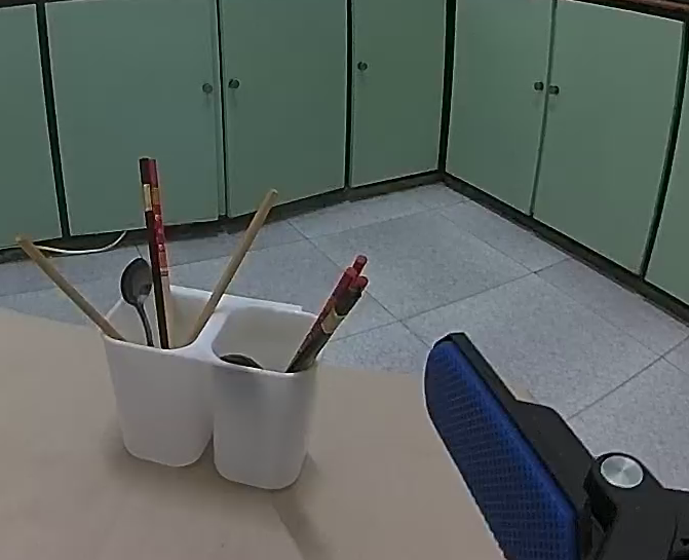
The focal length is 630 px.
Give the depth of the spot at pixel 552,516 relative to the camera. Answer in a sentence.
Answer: The spot at pixel 552,516 lies at roughly 3.4 in from the camera.
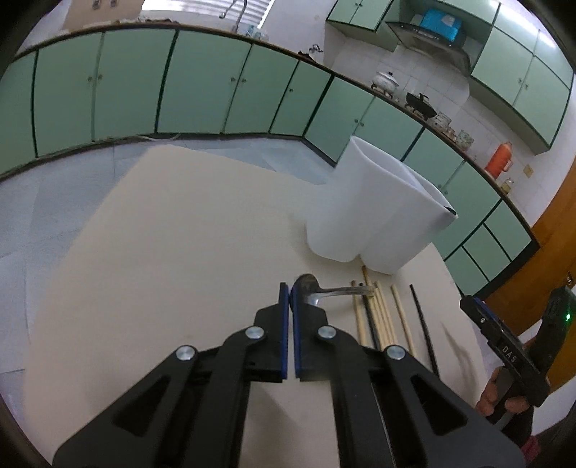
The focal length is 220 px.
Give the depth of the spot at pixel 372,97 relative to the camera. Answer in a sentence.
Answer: The spot at pixel 372,97 lies at roughly 54.3 in from the camera.
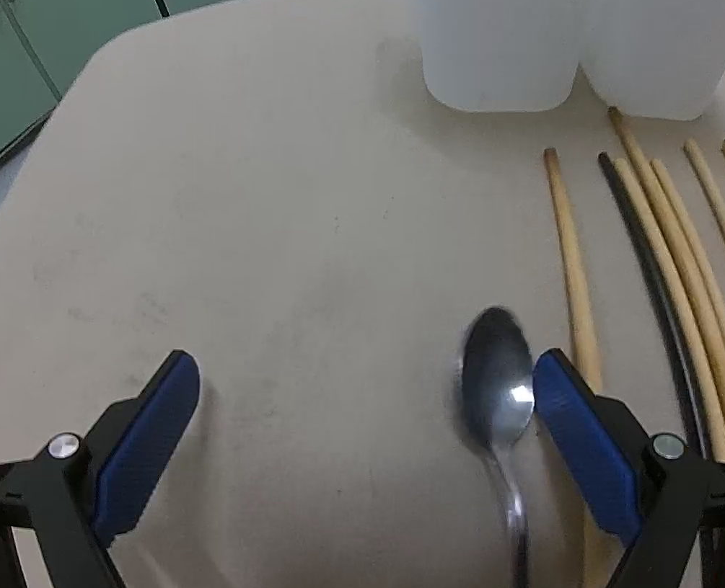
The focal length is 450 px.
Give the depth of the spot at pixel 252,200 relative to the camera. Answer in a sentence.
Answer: The spot at pixel 252,200 lies at roughly 6.3 in from the camera.
